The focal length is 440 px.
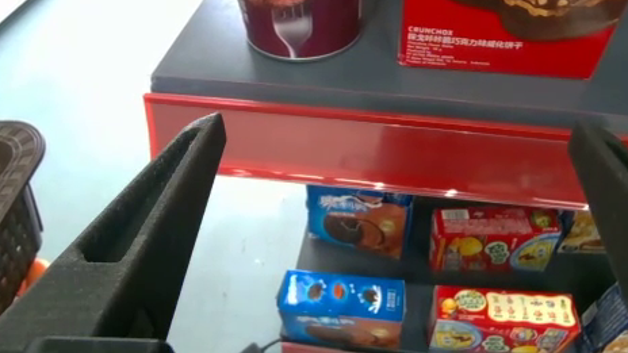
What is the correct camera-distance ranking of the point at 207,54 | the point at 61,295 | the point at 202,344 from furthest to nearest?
1. the point at 202,344
2. the point at 207,54
3. the point at 61,295

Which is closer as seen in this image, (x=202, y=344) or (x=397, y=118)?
(x=397, y=118)

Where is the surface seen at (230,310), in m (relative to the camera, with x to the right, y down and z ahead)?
(-0.187, 0.307, 1.059)

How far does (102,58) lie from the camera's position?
1651 millimetres

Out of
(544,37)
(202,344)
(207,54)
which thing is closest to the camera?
(544,37)

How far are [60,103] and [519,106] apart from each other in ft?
5.36

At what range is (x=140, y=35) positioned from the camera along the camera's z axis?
1.71m

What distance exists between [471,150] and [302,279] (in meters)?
0.33

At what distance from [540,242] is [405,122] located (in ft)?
1.33

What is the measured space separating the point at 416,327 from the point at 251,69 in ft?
1.35

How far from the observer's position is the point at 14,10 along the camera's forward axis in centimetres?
183.6

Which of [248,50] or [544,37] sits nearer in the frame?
[544,37]

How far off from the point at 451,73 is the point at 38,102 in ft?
5.43

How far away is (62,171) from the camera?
136.8 cm

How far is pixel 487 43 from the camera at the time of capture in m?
0.20

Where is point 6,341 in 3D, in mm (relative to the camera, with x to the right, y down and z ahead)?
(-44, 24, 70)

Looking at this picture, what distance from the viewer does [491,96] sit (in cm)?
20.4

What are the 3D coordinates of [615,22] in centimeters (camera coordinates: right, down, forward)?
(13.4, -6.9, 18.1)

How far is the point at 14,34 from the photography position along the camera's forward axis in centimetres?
176.2

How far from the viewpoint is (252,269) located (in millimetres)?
1111

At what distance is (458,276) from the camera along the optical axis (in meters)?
0.56
